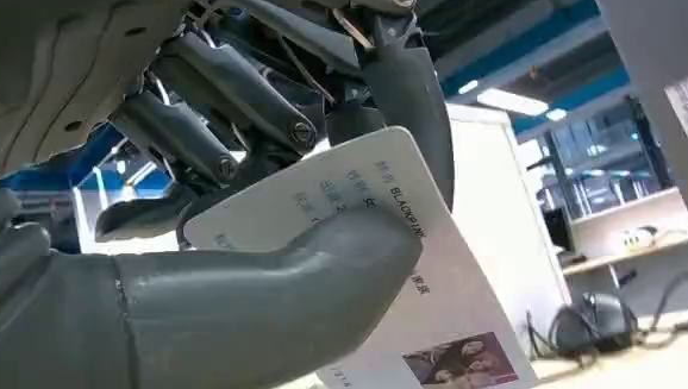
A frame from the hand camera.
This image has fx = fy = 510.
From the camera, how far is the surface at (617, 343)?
33.0 centimeters.
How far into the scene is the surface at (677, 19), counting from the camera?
24.7 centimeters.
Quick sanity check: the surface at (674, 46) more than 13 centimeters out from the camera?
Yep.
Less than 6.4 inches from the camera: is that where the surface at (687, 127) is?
Nope.
